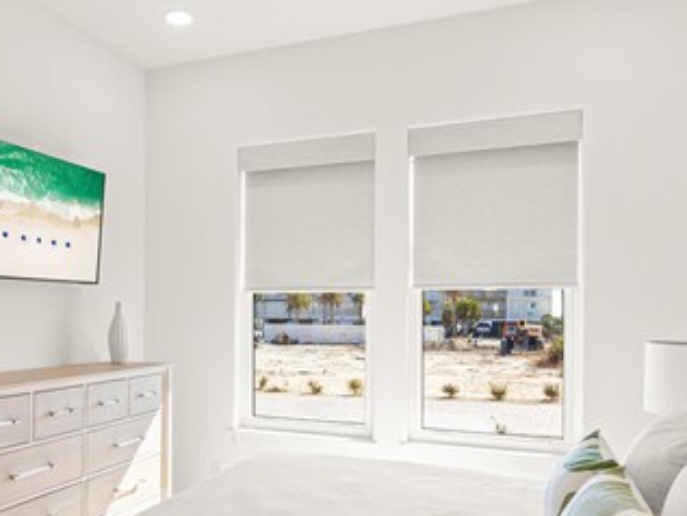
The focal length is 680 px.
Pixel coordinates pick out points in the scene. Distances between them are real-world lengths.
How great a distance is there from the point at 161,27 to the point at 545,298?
2.53 metres

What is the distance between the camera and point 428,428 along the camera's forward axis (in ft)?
12.4

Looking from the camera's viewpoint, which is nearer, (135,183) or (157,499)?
(157,499)

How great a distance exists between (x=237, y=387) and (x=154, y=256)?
0.99m

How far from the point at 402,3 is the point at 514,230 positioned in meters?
1.29

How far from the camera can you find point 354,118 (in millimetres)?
3958

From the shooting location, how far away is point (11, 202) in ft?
9.73

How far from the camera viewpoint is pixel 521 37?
12.2 ft

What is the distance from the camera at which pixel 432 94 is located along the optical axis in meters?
3.84

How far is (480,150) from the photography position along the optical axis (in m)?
3.76

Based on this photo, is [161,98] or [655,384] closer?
[655,384]

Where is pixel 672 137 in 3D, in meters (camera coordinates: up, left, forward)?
(0.55, -1.52, 3.50)

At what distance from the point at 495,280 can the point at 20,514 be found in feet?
8.42

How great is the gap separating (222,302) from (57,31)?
5.75 feet

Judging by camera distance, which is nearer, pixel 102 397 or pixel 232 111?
pixel 102 397

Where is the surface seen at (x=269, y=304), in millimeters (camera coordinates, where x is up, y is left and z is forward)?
(-292, 465, 4146)

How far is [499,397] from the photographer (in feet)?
12.3

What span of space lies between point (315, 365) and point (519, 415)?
117 centimetres

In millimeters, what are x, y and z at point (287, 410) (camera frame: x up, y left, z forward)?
(-938, 353, 4072)

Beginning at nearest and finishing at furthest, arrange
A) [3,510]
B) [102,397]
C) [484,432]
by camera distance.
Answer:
[3,510] < [102,397] < [484,432]

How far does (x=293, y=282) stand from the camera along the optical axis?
13.2ft

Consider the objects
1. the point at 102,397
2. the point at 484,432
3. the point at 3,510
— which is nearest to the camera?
the point at 3,510

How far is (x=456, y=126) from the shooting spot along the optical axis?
149 inches
